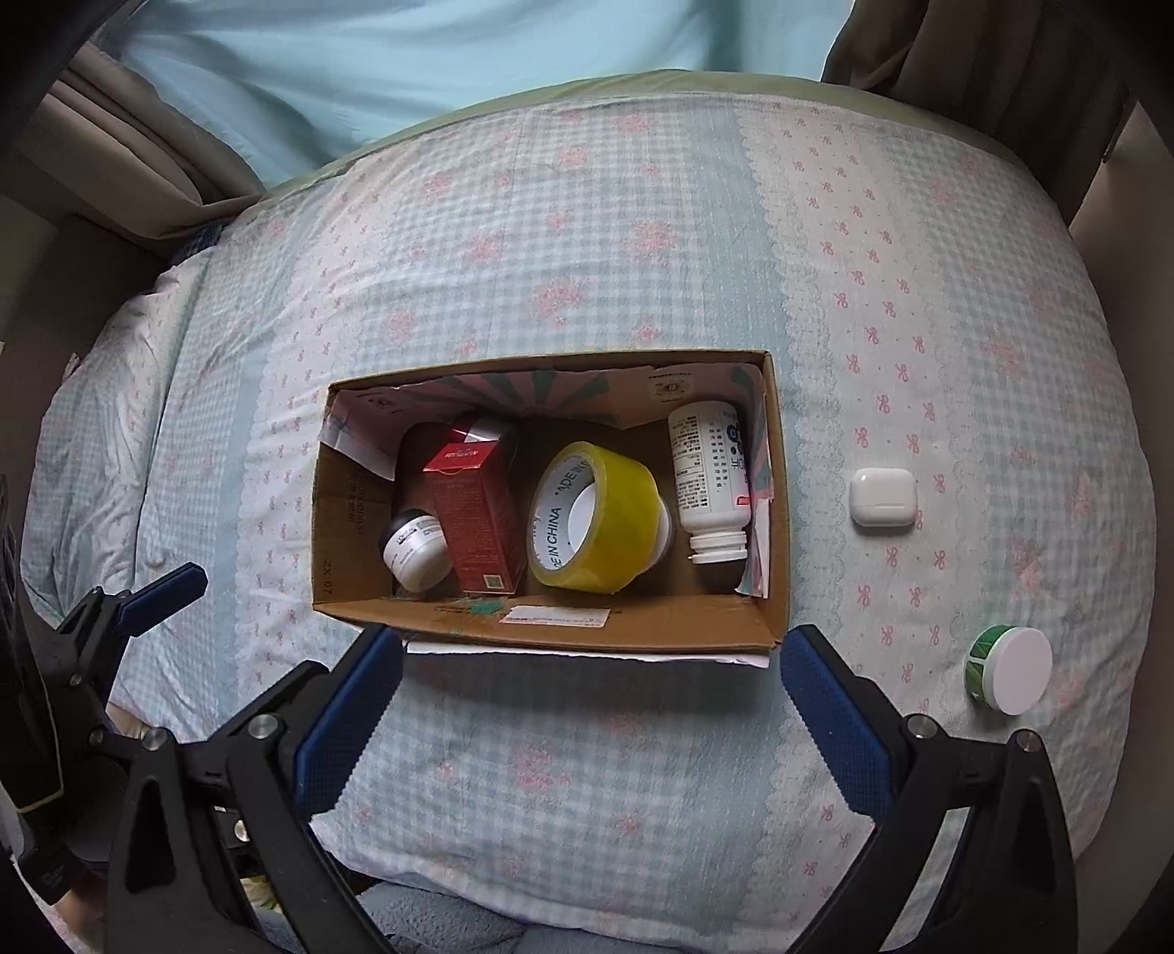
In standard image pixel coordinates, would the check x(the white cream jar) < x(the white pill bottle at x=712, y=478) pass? Yes
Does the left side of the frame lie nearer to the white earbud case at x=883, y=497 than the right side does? No
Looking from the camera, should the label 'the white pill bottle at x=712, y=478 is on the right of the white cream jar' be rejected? No
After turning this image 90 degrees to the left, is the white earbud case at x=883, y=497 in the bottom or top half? Top
